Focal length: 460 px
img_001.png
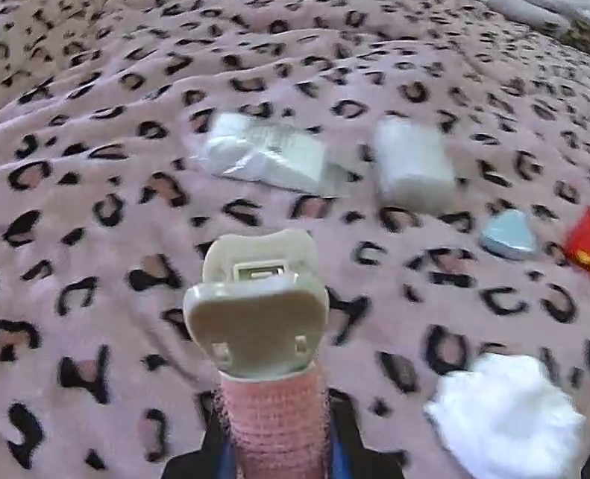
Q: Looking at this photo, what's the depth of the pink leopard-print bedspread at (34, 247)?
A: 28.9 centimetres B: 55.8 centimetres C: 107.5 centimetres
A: A: 28.9 centimetres
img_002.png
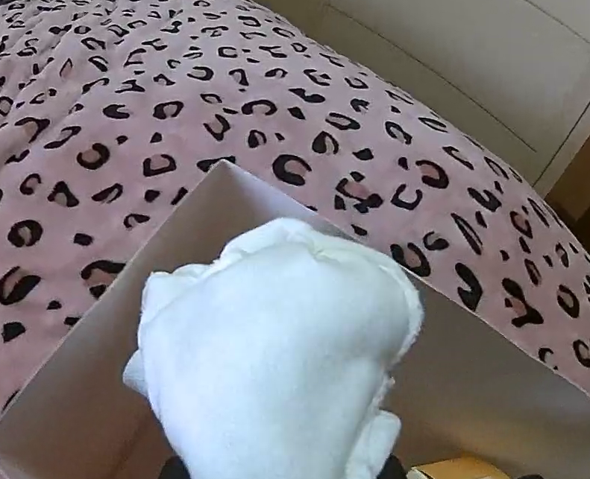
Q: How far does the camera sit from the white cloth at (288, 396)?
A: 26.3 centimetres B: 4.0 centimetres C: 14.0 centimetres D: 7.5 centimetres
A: D: 7.5 centimetres
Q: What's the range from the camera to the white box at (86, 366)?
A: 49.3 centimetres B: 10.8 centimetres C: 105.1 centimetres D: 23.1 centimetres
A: B: 10.8 centimetres
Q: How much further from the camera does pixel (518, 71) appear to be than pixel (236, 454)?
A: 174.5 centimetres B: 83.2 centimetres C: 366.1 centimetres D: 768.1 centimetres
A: B: 83.2 centimetres
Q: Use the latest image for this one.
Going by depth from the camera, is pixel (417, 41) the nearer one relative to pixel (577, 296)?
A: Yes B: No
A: B: No
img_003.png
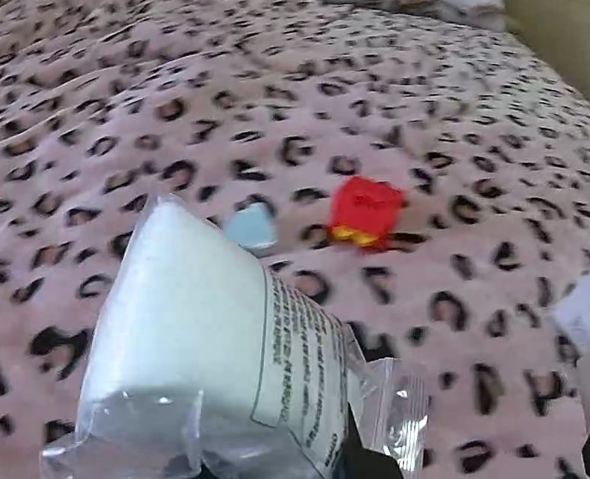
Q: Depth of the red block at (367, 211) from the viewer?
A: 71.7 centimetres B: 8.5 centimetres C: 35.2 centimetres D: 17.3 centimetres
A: C: 35.2 centimetres
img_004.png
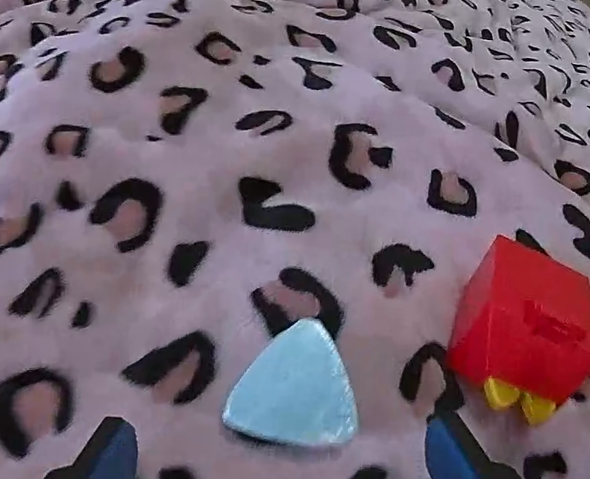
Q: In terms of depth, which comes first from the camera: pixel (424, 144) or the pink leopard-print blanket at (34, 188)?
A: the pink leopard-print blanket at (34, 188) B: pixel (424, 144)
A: A: the pink leopard-print blanket at (34, 188)
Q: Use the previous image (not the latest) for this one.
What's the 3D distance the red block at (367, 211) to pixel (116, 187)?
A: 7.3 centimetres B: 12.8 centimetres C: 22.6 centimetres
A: C: 22.6 centimetres
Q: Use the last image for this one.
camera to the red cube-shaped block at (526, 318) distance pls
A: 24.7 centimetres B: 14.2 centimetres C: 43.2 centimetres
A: B: 14.2 centimetres
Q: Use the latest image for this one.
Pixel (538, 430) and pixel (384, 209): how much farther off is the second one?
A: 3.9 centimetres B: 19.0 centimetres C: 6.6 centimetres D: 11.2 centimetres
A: C: 6.6 centimetres
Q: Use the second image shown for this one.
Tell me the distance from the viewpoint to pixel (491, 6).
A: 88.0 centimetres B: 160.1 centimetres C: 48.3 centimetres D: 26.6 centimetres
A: A: 88.0 centimetres
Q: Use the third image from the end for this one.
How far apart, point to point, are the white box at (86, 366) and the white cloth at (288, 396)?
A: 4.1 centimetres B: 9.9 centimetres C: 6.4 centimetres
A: C: 6.4 centimetres
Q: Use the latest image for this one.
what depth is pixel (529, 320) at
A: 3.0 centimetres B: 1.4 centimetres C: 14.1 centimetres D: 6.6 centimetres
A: C: 14.1 centimetres
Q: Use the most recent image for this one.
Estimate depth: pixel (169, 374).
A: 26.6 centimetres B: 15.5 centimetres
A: B: 15.5 centimetres
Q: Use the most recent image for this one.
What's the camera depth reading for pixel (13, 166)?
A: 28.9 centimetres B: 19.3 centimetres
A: B: 19.3 centimetres
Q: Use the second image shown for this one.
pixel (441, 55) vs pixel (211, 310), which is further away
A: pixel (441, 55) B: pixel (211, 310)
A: A: pixel (441, 55)
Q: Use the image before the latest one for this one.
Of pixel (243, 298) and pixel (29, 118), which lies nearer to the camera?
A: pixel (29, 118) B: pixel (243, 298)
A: B: pixel (243, 298)
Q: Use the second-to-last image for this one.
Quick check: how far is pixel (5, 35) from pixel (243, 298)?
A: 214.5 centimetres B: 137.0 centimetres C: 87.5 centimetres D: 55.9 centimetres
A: C: 87.5 centimetres
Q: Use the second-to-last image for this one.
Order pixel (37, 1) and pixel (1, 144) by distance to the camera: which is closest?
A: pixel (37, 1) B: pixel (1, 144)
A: B: pixel (1, 144)
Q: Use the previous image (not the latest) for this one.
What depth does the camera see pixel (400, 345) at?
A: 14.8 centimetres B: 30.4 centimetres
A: B: 30.4 centimetres
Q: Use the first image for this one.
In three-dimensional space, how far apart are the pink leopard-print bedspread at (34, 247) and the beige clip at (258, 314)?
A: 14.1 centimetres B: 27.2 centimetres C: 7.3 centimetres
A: B: 27.2 centimetres
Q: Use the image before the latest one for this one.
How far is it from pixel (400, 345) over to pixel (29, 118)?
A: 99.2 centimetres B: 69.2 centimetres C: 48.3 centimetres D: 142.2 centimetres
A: C: 48.3 centimetres
